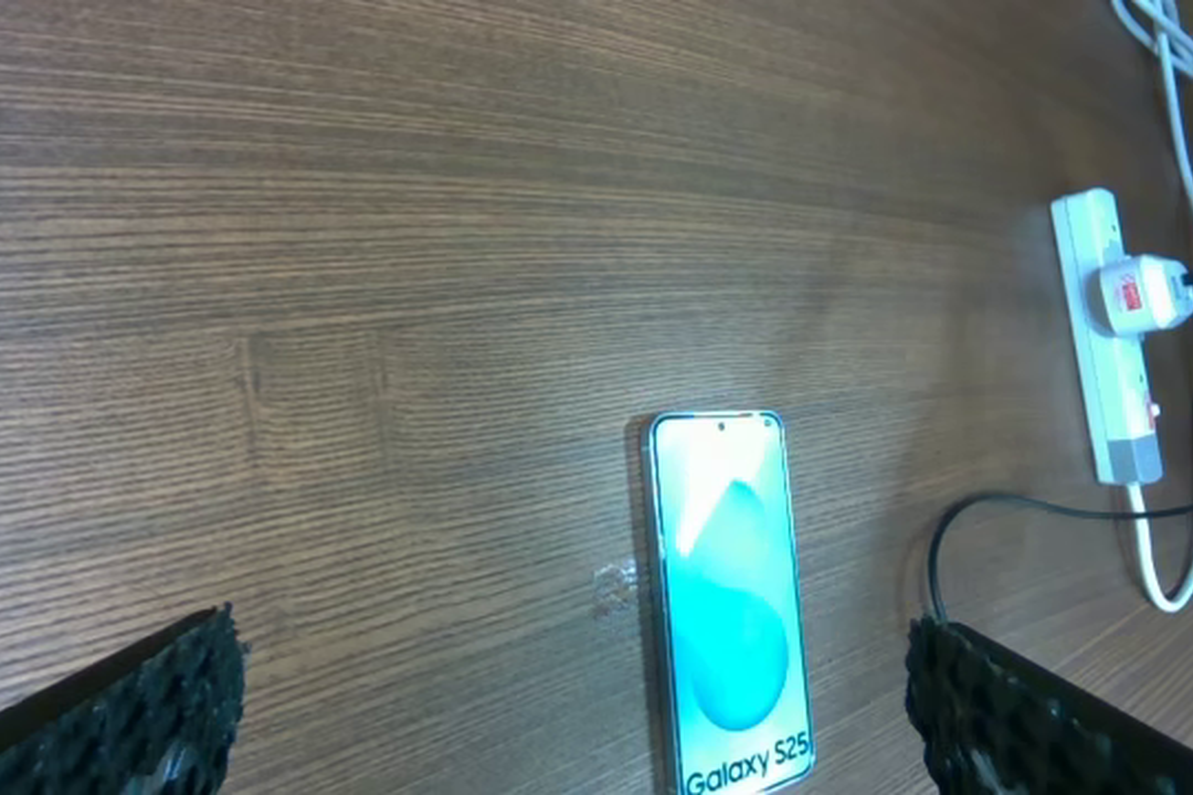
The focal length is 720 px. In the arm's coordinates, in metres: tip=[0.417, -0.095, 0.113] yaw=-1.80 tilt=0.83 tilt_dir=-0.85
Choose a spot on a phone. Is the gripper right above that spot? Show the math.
Phone: pixel (732, 601)
Spot straight below the gripper: (338, 587)
Gap right in the image ~ 0.144 m
Gap up in the image ~ -0.009 m
Image right, in the arm's axes = (cos(yaw), sin(yaw)) = (cos(-1.80), sin(-1.80)) = (-0.227, -0.974)
Image up, in the arm's axes = (-sin(yaw), cos(yaw)) = (0.974, -0.227)
Move = gap right * image right + gap up * image up = 0.144 * (-0.227, -0.974) + (-0.009) * (0.974, -0.227) = (-0.041, -0.138) m
Target = tip + move = (0.417, -0.095) + (-0.041, -0.138) = (0.376, -0.233) m
Length of the move = sqrt((-0.041)**2 + (-0.138)**2) = 0.144 m
Lined up (within 0.02 m)? 0.144 >= 0.02, so no
